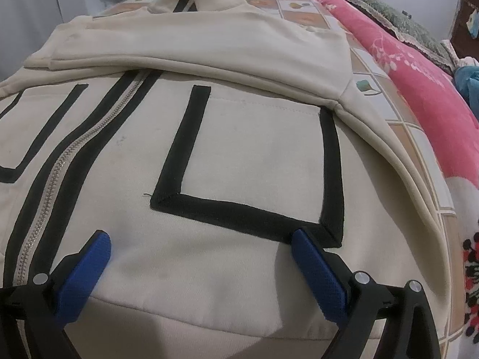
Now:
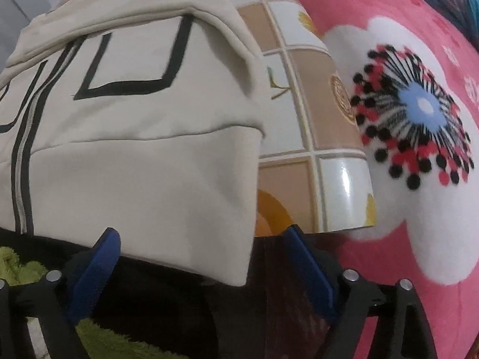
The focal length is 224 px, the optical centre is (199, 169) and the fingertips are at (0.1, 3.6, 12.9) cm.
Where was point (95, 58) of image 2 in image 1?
[183, 126]
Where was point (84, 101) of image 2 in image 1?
[173, 222]
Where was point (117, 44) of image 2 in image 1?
[222, 113]
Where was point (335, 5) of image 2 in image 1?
[453, 146]
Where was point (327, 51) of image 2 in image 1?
[453, 210]
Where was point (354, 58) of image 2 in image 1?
[468, 222]
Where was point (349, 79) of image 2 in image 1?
[461, 244]
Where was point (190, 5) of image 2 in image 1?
[335, 98]
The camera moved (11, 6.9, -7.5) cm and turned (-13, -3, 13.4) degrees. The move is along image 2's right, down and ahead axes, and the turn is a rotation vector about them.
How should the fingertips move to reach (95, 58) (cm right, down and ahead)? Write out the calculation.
In image 1: (183, 126)
Lens distortion: too large to triangulate
Estimated depth ≈ 22.2 cm
Right of the camera ≈ -12.4 cm
Down from the camera ≈ -13.2 cm
Offset = (right, down, depth) - fingertips = (-12.4, -13.2, 22.2) - (0.1, 3.6, 12.9) = (-12.5, -16.8, 9.3) cm
Would the fingertips close on that exact spot? no
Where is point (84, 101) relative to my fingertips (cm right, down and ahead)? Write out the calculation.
In image 1: (173, 222)
Lens distortion: too large to triangulate
Estimated depth ≈ 19.2 cm
Right of the camera ≈ -11.3 cm
Down from the camera ≈ -6.7 cm
Offset = (right, down, depth) - fingertips = (-11.3, -6.7, 19.2) - (0.1, 3.6, 12.9) = (-11.4, -10.3, 6.3) cm
Would the fingertips close on that exact spot? no
